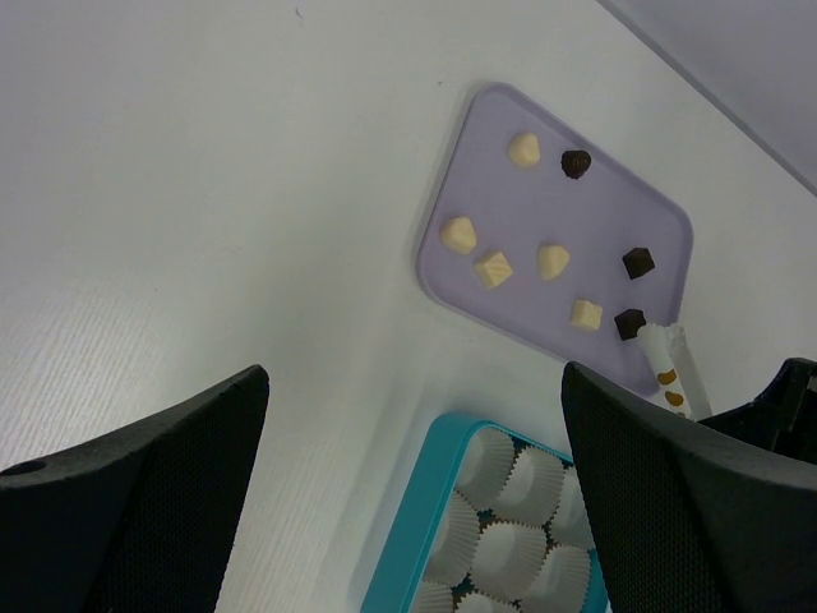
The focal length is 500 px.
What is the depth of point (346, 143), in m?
0.400
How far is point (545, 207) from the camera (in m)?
0.482
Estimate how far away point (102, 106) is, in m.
0.327
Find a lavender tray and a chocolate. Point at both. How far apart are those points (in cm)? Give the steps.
Lavender tray: at (511, 206), depth ≈ 46.4 cm
Chocolate: at (552, 262), depth ≈ 46.5 cm
Gap across the image ≈ 6.5 cm
Depth gap = 46.5 - 46.4 = 0.1 cm
Distance = √(gap across the image² + depth gap²) = √(6.5² + 0.1²) = 6.5 cm
